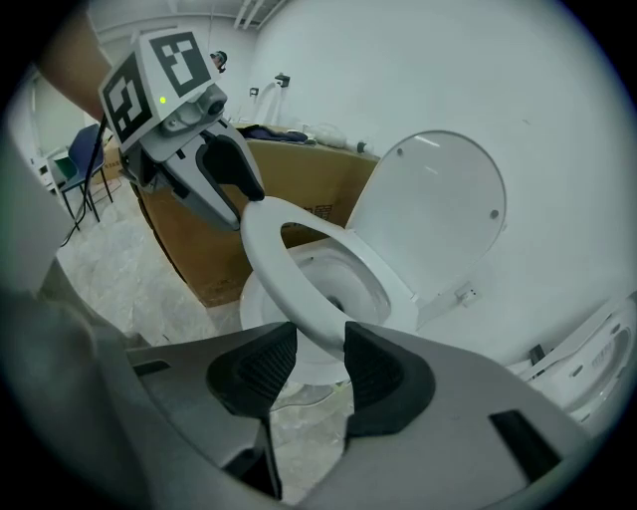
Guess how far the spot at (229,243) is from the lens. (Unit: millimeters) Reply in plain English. Roughly 429 mm from the viewpoint.
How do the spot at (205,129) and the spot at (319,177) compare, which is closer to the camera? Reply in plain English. I'd say the spot at (205,129).
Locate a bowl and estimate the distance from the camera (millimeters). (351,287), 517 mm
